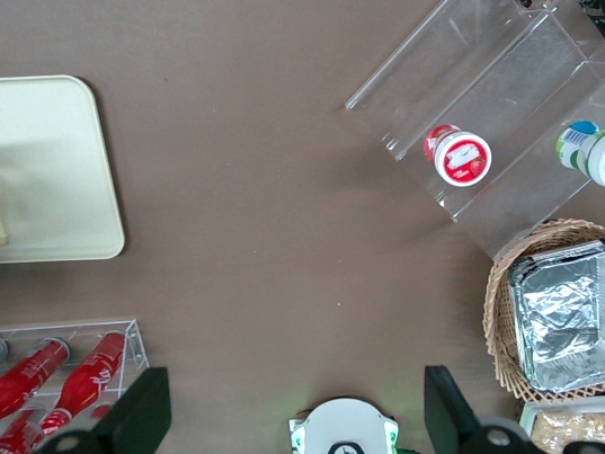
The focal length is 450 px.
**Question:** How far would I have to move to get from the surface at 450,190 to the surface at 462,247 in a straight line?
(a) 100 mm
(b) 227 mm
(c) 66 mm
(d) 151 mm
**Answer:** a

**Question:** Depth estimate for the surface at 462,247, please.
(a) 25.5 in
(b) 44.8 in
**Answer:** a

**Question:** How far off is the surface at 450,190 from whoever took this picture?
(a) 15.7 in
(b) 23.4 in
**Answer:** b

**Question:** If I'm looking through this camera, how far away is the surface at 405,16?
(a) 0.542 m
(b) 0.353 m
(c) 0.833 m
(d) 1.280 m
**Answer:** a

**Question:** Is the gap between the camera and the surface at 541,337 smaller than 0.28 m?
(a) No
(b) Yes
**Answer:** a

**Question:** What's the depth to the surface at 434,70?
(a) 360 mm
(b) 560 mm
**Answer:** b

